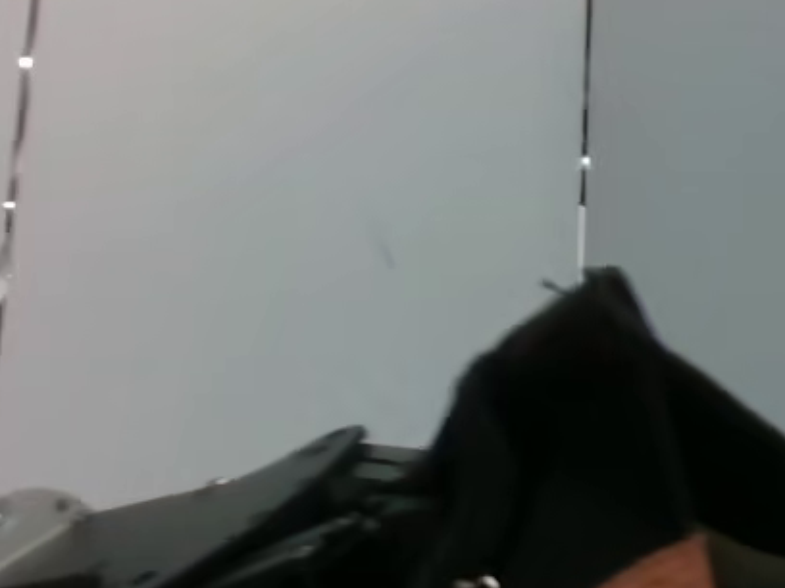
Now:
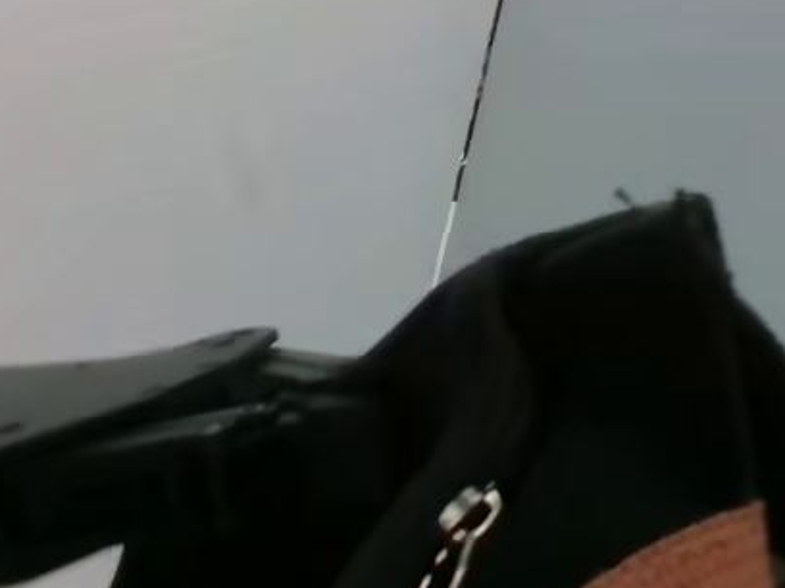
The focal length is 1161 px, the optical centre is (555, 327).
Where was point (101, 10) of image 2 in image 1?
[214, 123]
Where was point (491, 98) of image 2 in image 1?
[592, 114]
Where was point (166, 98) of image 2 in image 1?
[289, 190]
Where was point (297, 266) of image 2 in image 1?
[440, 317]
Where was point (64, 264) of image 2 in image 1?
[230, 363]
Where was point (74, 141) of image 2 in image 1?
[215, 249]
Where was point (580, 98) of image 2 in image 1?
[675, 95]
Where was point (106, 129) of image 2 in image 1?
[242, 231]
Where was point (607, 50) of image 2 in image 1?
[692, 42]
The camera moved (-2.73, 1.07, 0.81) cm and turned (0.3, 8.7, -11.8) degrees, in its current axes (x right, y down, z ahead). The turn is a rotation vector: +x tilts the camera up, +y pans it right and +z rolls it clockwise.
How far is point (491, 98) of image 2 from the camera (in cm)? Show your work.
Match in image 1: (592, 114)
Lens distortion: small
With the camera's turn undone = (592, 114) rotated by (-0.3, -8.7, 11.8) degrees = (459, 113)
Parallax in x = 459 - 491 = -32 px
Pixels from centre = 459 - 555 = -96 px
Depth = (focal length * move right - pixels from centre * move ahead) / parallax = (1161 * (-2.73) - (-96) * 0.81) / (-32) = (-3169.53 - (-77.76)) / (-32) = -3091.77 / (-32) = 96.6 cm
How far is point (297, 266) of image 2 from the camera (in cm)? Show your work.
Match in image 1: (440, 317)
Lens distortion: small
With the camera's turn undone = (440, 317) rotated by (-0.3, -8.7, 11.8) degrees = (263, 280)
Parallax in x = 263 - 297 = -34 px
Pixels from centre = 263 - 555 = -292 px
Depth = (focal length * move right - pixels from centre * move ahead) / parallax = (1161 * (-2.73) - (-292) * 0.81) / (-34) = (-3169.53 - (-236.52)) / (-34) = -2933.01 / (-34) = 86.3 cm
